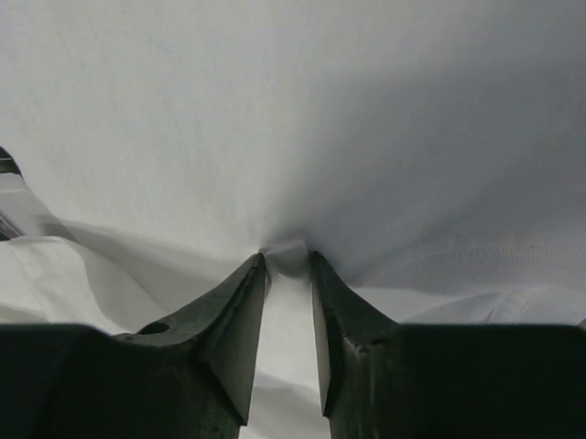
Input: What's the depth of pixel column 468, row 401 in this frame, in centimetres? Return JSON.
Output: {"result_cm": 3.0}
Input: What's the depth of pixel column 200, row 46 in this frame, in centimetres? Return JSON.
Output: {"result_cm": 10.9}
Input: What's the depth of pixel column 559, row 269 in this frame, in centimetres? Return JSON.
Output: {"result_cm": 13.3}
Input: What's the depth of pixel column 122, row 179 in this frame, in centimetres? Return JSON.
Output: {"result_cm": 14.4}
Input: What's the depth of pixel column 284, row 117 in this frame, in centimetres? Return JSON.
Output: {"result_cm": 11.7}
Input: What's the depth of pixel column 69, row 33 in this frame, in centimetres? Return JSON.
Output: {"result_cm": 11.4}
